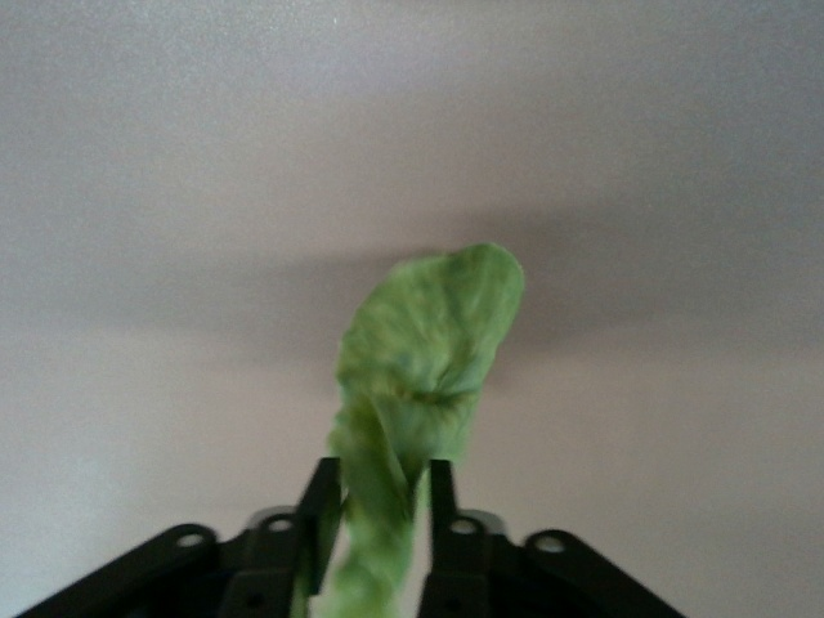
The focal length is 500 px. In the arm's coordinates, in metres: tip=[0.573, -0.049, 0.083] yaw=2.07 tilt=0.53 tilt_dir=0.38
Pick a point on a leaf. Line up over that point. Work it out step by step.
Leaf: at (415, 386)
Going straight down, the gripper lands at: (384, 503)
Error right in the picture ≈ 0.009 m
Error up in the picture ≈ 0.027 m
Picture right, in the arm's axes = (cos(yaw), sin(yaw)) = (cos(2.07), sin(2.07)) = (-0.479, 0.878)
Picture up, in the arm's axes = (-sin(yaw), cos(yaw)) = (-0.878, -0.479)
Move = error right × picture right + error up × picture up = 0.009 × (-0.479, 0.878) + 0.027 × (-0.878, -0.479) = (-0.028, -0.005) m
Target = tip + move = (0.573, -0.049) + (-0.028, -0.005) = (0.545, -0.054) m
Length of the move = √((-0.028)² + (-0.005)²) = 0.028 m
Lined up before moving (within 0.02 m)? 0.028 ≥ 0.02, so no
